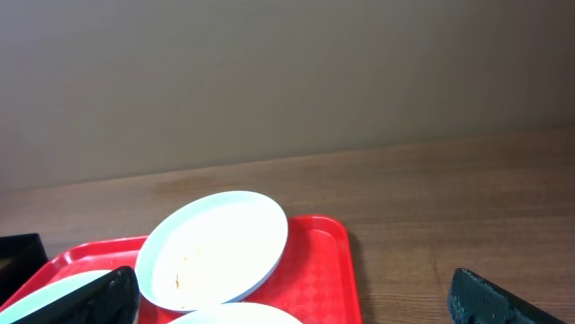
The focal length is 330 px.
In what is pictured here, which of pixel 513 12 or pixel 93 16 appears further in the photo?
pixel 93 16

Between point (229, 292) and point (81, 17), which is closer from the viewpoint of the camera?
point (229, 292)

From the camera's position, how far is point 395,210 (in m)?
0.421

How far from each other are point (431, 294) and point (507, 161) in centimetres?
29.3

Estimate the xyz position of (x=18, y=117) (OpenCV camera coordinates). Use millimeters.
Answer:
(-570, -94, 691)

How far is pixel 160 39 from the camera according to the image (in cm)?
58.2

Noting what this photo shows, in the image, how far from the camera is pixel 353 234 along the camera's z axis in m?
0.396

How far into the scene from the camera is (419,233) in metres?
0.373

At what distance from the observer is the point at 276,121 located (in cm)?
62.4

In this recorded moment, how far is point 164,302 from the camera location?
33.7cm

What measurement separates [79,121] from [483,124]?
2.608ft

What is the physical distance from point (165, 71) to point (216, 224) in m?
0.329

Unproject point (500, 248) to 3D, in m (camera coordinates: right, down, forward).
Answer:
(0.222, 0.090, 0.329)

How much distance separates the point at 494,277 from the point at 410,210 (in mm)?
130

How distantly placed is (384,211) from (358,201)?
0.144 ft

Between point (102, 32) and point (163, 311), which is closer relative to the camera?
point (163, 311)

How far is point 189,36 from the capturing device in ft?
1.879

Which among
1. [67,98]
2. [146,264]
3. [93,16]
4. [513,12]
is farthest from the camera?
[67,98]

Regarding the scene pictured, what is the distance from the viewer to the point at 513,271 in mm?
301

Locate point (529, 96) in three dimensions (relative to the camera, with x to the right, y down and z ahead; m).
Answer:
(0.417, -0.113, 0.545)

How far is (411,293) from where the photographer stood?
0.988 feet

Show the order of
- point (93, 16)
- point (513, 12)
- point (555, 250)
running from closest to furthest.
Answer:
point (555, 250)
point (513, 12)
point (93, 16)

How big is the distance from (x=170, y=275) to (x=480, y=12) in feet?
1.923
